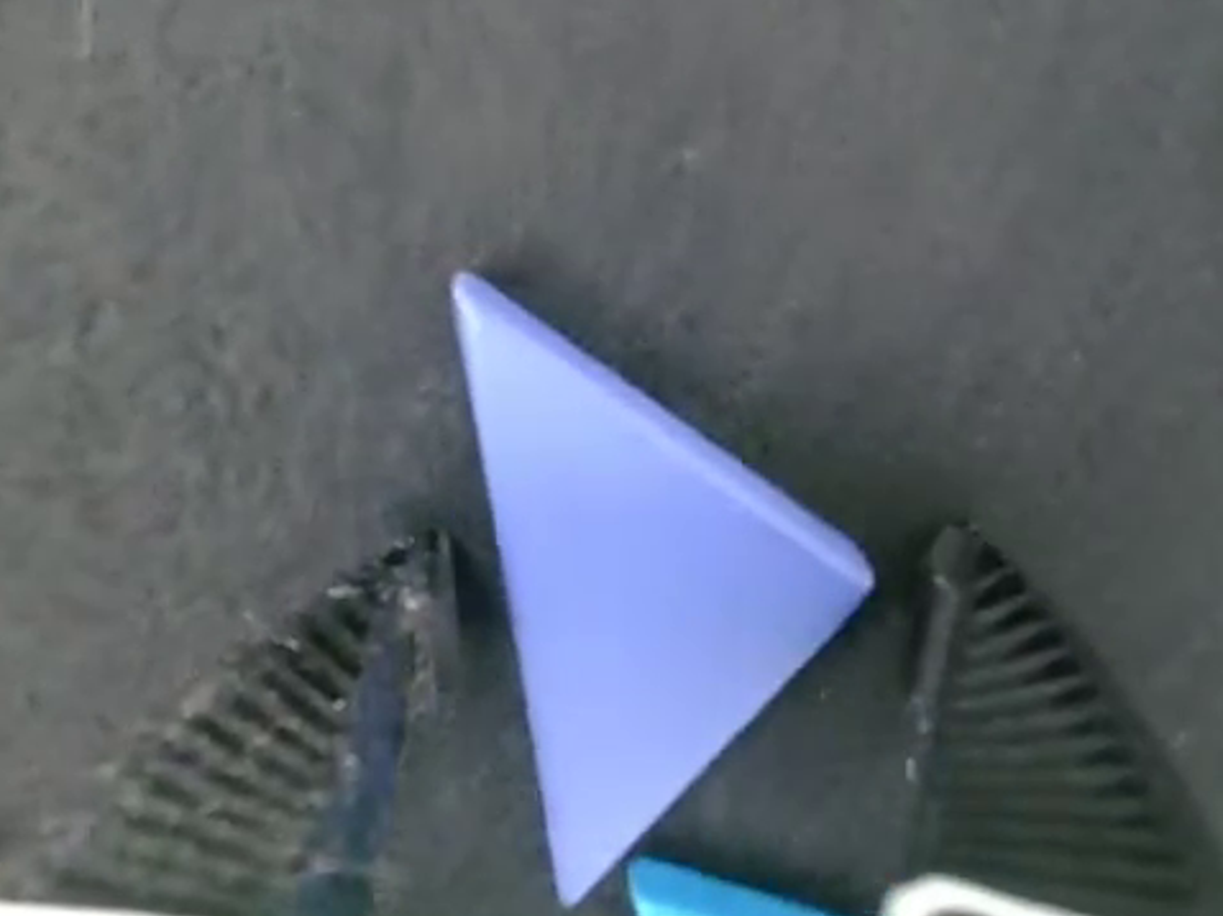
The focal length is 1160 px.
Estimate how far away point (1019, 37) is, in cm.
10.1
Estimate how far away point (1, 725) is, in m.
0.125
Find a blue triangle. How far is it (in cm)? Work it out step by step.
Position in the image: (671, 582)
Edge pixels: (506, 590), (834, 531)
Size in pixels = √((834 − 506)² + (590 − 531)²) = 333 px
True size ≈ 3.2 cm
Depth = focal length × true size / size in pixels = 1160 × 3.2 / 333 = 11.1 cm
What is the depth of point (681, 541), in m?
0.109
